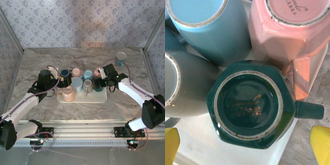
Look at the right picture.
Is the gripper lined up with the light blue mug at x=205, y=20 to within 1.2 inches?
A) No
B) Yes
A
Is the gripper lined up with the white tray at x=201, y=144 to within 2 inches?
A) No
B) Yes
A
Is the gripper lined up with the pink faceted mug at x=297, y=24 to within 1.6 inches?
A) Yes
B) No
B
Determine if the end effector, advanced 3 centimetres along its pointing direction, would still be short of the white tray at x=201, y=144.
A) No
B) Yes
B
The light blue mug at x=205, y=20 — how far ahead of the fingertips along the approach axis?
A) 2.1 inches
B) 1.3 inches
A
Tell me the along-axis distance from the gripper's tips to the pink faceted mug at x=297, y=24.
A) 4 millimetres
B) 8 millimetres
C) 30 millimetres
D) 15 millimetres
C
